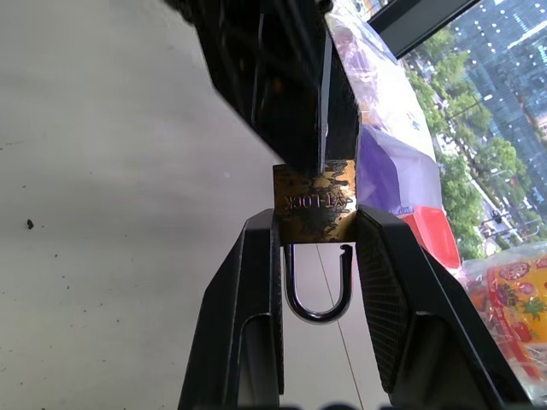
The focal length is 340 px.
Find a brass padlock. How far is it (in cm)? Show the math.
Location: (316, 208)
Edge pixels: (275, 203), (355, 200)
Apparent span = √((355 - 275)² + (203 - 200)²) = 80 px
Physical span ≈ 2.3 cm
Distance from the camera = focal length × physical span / apparent span = 340 × 2.3 / 80 = 9.8 cm
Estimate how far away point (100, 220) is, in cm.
19.1
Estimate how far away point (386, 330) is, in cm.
7.1
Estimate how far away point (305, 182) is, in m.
0.097
